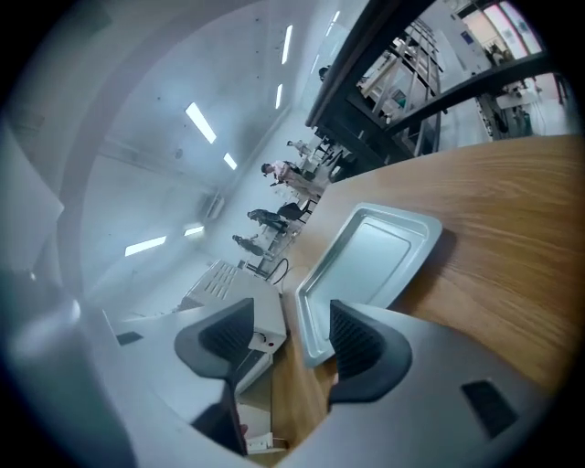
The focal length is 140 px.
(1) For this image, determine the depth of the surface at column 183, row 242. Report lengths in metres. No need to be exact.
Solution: 4.3
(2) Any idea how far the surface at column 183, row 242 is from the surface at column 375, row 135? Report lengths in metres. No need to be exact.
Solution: 5.8
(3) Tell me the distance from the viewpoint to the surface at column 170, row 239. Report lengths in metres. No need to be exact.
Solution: 3.5
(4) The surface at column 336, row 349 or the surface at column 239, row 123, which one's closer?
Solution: surface at column 336, row 349
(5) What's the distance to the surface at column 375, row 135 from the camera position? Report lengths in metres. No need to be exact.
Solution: 0.4
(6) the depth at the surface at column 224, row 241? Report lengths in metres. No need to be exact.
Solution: 5.0
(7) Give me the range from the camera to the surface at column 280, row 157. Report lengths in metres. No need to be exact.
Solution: 4.8
